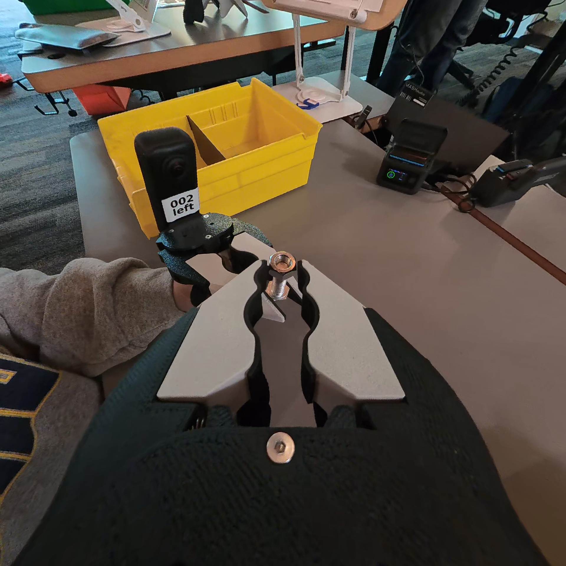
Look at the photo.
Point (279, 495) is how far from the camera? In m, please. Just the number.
0.044

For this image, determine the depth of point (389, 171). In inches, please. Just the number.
16.2

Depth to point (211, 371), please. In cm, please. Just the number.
7.1

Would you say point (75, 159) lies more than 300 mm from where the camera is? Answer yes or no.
yes

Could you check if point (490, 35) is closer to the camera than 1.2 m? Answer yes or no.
no

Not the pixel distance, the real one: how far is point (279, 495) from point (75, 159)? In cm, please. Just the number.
69.1

